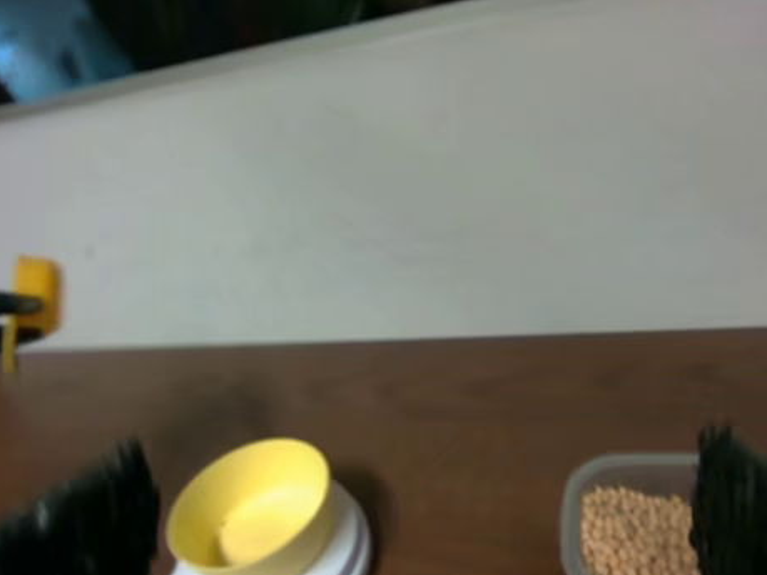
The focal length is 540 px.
What's the left-right, up-down, front-back correction to get the jaws on the bowl at [249, 522]?
1. 0.129 meters to the right, 0.262 meters down, 0.235 meters forward
2. 0.129 meters to the left, 0.262 meters up, 0.235 meters forward
3. 0.129 meters to the right, 0.262 meters up, 0.235 meters forward
4. 0.129 meters to the left, 0.262 meters down, 0.235 meters forward
4. 0.129 meters to the left, 0.262 meters down, 0.235 meters forward
